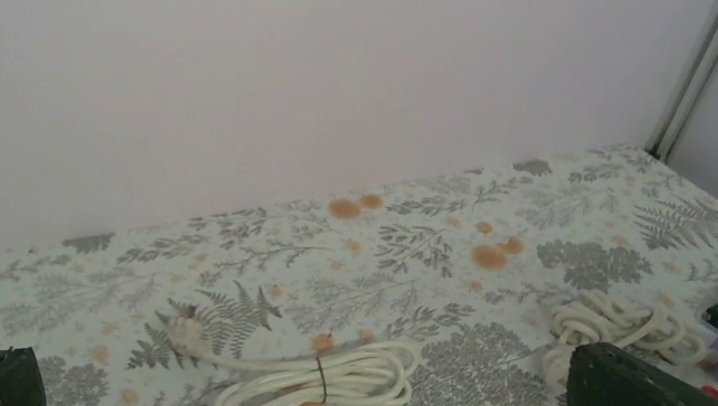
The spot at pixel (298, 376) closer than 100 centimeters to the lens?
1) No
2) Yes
2) Yes

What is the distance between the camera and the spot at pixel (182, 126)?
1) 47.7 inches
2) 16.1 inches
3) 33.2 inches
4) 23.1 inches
4) 23.1 inches

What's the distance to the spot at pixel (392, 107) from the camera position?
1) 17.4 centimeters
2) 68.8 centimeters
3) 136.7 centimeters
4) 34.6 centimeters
2) 68.8 centimeters

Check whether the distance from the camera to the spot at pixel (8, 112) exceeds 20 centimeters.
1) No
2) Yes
2) Yes

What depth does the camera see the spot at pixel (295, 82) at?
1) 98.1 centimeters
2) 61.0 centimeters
2) 61.0 centimeters

